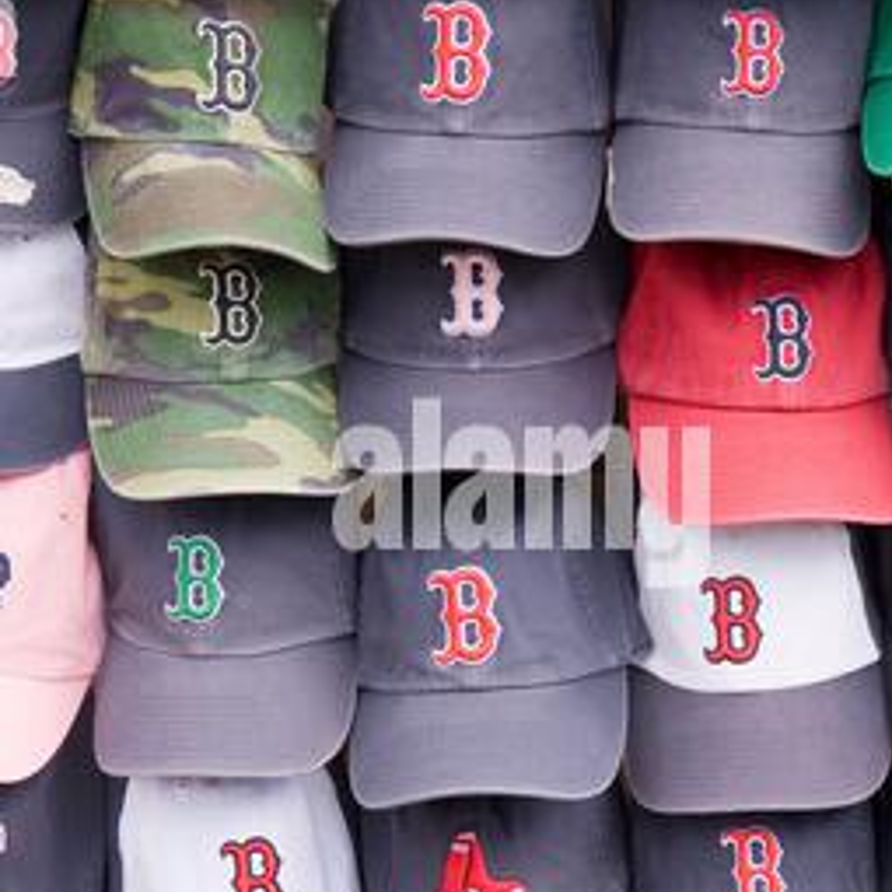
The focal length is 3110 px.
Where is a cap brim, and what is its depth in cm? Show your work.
Location: (463, 190)
Opposite edges: (327, 187), (599, 194)
Apparent size = sqrt((599 - 327)^2 + (194 - 187)^2) = 272 px
True size: about 16.9 cm
Distance = focal length * true size / apparent size = 3110 * 16.9 / 272 = 193.2 cm
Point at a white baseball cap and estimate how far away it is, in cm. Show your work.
Location: (753, 669)
Opposite edges: (732, 526), (774, 806)
Apparent size = sqrt((774 - 732)^2 + (806 - 526)^2) = 283 px
True size: about 18.4 cm
Distance = focal length * true size / apparent size = 3110 * 18.4 / 283 = 202.2 cm
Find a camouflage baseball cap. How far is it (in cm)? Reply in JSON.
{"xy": [204, 103], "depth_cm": 193.0}
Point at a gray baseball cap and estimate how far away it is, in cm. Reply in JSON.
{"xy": [746, 89], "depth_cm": 192.1}
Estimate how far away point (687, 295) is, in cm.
197.5
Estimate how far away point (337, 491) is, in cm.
197.4
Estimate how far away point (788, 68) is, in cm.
192.4
